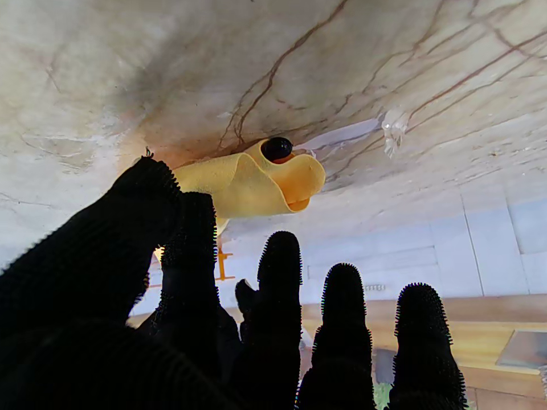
[INFO] farther target (the surface at (85, 68), the surface at (236, 197)): The surface at (236, 197).
[INFO] the surface at (448, 117) depth value: 125 mm.
[INFO] the surface at (495, 95) depth value: 112 mm.
[INFO] est. distance the surface at (478, 307) to the surface at (495, 95): 405 mm.
[INFO] dist the surface at (448, 117) to the surface at (85, 68): 124 mm.
[INFO] the surface at (121, 110) or the surface at (478, 307) nearer camera: The surface at (121, 110).
[INFO] depth of the surface at (465, 361): 419 mm.
